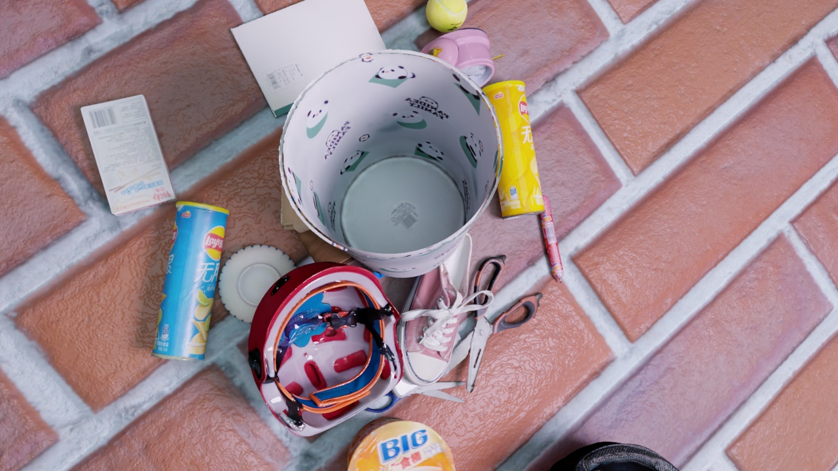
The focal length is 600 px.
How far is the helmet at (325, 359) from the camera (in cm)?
80.8
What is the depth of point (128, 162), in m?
0.829
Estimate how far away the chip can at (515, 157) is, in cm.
96.1
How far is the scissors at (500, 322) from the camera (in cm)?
94.5
